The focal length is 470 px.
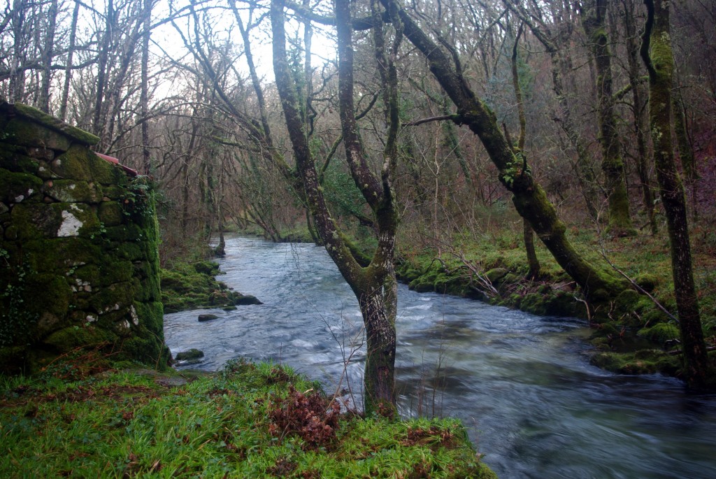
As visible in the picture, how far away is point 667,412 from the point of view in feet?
20.3

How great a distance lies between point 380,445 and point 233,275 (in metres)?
16.4

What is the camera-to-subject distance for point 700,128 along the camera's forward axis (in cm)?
1575

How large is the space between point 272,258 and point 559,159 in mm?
14107

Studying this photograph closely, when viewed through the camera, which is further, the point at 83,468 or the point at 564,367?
the point at 564,367

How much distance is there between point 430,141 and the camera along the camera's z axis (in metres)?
14.8

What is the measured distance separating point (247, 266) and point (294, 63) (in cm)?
1258

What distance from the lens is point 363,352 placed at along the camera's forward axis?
8719 mm

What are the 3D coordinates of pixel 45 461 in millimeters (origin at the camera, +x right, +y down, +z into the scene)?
(-2110, 1503, 3186)

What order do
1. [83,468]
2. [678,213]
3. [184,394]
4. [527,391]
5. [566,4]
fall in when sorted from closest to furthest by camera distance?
[83,468] → [184,394] → [678,213] → [527,391] → [566,4]

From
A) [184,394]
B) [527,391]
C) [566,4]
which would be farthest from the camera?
[566,4]

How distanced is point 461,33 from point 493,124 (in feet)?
36.6

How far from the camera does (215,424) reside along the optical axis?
4016mm

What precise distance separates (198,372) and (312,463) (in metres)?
3.83

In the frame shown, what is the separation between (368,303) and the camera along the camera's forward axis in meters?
5.88

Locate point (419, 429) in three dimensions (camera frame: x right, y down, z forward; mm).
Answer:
(551, 1713, 4246)

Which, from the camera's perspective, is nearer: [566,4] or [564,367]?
[564,367]

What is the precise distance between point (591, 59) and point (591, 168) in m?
5.99

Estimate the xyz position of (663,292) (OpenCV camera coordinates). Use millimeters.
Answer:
(5867, 1022, 9062)

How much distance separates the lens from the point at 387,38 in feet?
34.2

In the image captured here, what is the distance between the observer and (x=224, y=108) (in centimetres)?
1258

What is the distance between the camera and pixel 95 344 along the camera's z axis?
19.0 feet

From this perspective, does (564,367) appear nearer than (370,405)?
No
